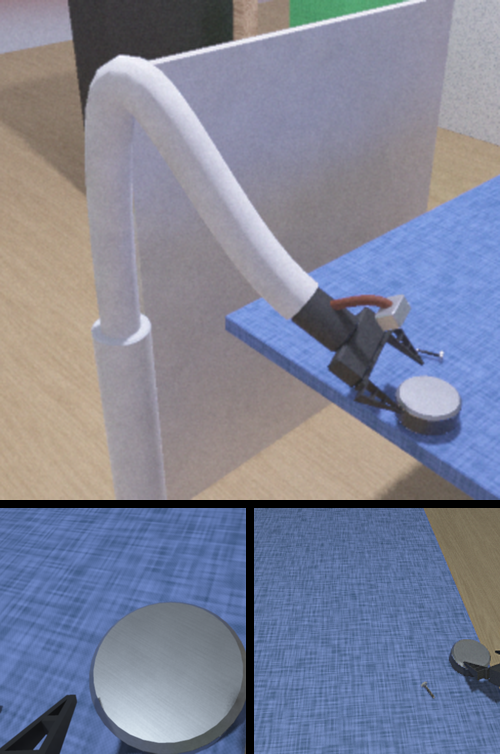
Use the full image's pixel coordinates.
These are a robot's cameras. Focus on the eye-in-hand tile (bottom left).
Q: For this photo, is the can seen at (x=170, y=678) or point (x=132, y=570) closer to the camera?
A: The can seen at (x=170, y=678) is closer to the camera.
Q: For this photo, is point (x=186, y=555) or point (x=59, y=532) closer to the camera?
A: Point (x=186, y=555) is closer to the camera.
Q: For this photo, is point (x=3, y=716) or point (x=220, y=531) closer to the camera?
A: Point (x=3, y=716) is closer to the camera.
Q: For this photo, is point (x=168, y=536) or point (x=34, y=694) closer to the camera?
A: Point (x=34, y=694) is closer to the camera.
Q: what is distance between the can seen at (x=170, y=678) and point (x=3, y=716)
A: 11.9 cm or so.
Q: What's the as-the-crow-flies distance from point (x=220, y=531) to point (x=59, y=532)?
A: Somewhere around 17.6 cm.
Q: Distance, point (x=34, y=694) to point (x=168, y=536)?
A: The distance is about 18.3 cm.
